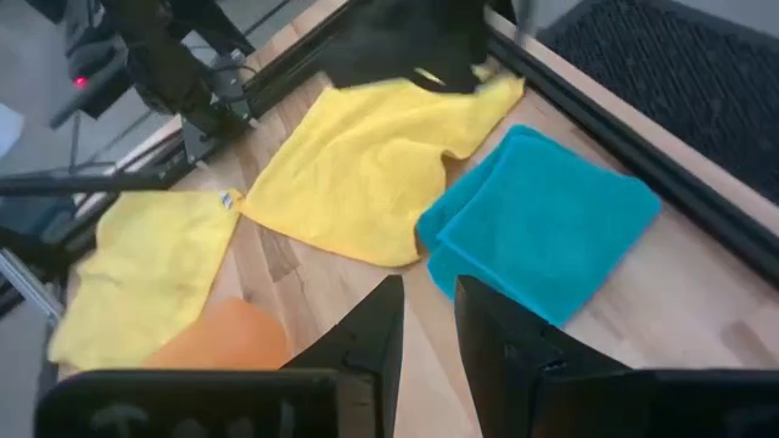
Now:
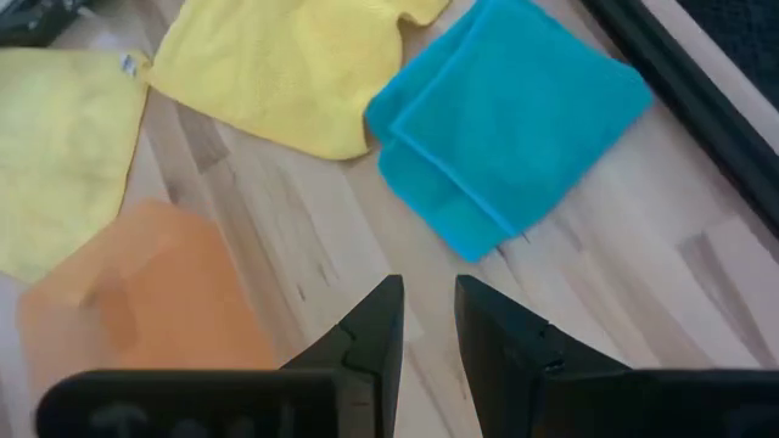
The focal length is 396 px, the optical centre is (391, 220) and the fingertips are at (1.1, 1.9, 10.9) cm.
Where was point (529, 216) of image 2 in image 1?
[567, 308]
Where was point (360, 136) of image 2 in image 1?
[412, 245]
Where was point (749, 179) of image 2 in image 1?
[773, 271]
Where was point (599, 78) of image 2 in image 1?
[610, 190]
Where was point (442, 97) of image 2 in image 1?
[480, 211]
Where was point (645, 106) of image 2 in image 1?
[656, 210]
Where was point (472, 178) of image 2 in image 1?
[511, 275]
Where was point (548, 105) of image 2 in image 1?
[570, 213]
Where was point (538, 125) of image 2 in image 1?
[564, 230]
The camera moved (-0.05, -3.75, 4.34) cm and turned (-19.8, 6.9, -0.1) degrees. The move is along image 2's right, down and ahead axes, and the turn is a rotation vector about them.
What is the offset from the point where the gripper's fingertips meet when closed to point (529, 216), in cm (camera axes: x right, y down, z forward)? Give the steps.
Match in image 1: (567, 308)
Lens distortion: small
With the camera's turn undone = (567, 308) rotated by (19.8, -6.9, 0.1) degrees = (510, 169)
Parallax in y = 169 − 216 = -47 px
Pixels from centre = 169 − 220 = -51 px
Depth = (focal length × move down − pixels from centre × move ahead) ÷ parallax = (396 × (-3.75) − (-51) × 4.34) ÷ (-47) = (-1485 − (-221.34)) ÷ (-47) = -1263.66 ÷ (-47) = 26.9 cm
Right of the camera = (x − centre x) × depth ÷ focal length = (529 − 391) × 26.9 ÷ 396 = 9.4 cm
Down from the camera = (y − centre y) × depth ÷ focal length = (216 − 220) × 26.9 ÷ 396 = -0.3 cm
Offset = (right, down, depth) − fingertips = (9.4, -0.3, 26.9) − (1.1, 1.9, 10.9) = (8.3, -2.2, 16.0) cm
Between the fingers? no
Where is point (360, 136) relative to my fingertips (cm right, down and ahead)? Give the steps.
Match in image 1: (412, 245)
Lens distortion: small
With the camera's turn undone = (412, 245) rotated by (19.8, -6.9, 0.1) degrees = (364, 105)
Parallax in y = 105 − 136 = -31 px
Pixels from centre = 105 − 220 = -115 px
Depth = (focal length × move down − pixels from centre × move ahead) ÷ parallax = (396 × (-3.75) − (-115) × 4.34) ÷ (-31) = (-1485 − (-499.1)) ÷ (-31) = -985.9 ÷ (-31) = 31.8 cm
Right of the camera = (x − centre x) × depth ÷ focal length = (360 − 391) × 31.8 ÷ 396 = -2.5 cm
Down from the camera = (y − centre y) × depth ÷ focal length = (136 − 220) × 31.8 ÷ 396 = -6.7 cm
Offset = (right, down, depth) − fingertips = (-2.5, -6.7, 31.8) − (1.1, 1.9, 10.9) = (-3.6, -8.6, 20.9) cm
Between the fingers? no
